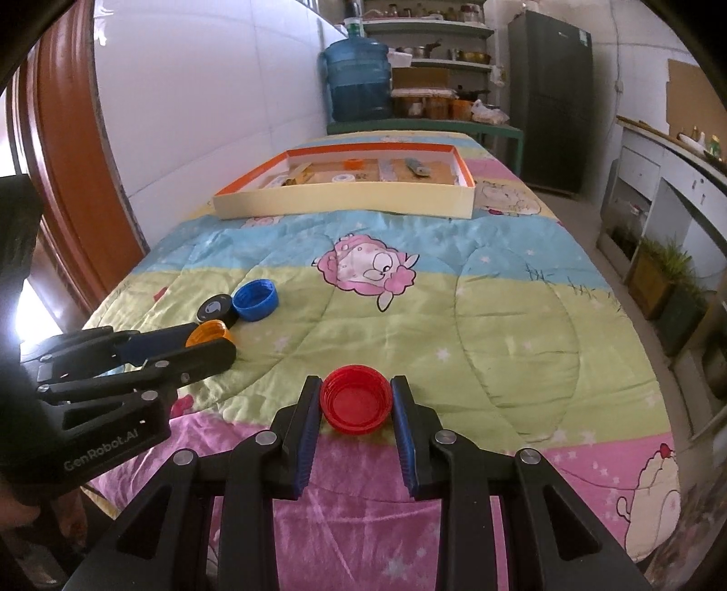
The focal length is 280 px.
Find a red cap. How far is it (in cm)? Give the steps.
Pixel: (356, 405)
Edge pixels: (356, 364), (356, 435)
Size in pixels = 435 − 364 = 71 px
Actual size ≈ 3.0 cm
Depth = focal length × actual size / size in pixels = 280 × 3.0 / 71 = 11.8 cm
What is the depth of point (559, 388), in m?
0.12
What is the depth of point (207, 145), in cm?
37.4
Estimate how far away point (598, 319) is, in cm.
14.3
